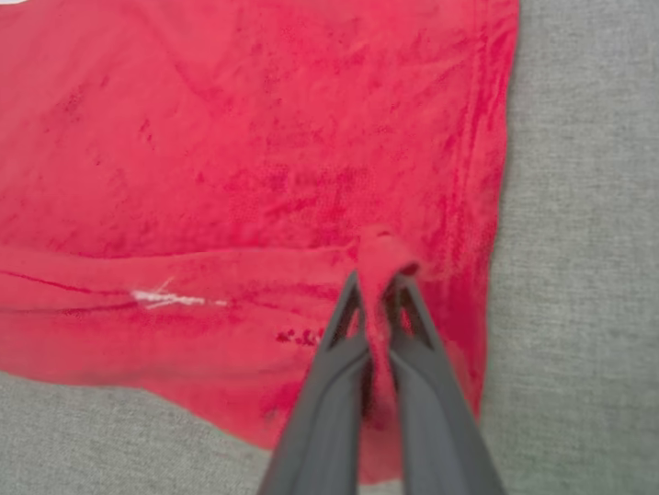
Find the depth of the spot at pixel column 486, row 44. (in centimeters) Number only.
17.8

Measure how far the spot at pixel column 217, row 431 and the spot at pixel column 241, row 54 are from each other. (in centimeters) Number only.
17.1

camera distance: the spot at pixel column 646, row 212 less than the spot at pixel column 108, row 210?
yep

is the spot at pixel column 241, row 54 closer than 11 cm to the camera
nope

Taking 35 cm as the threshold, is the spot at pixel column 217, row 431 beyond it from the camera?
nope

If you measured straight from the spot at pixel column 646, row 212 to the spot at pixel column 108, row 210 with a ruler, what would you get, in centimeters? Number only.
22.2

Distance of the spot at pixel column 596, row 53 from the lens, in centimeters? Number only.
16.4

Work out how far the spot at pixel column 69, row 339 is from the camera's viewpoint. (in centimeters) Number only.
19.9

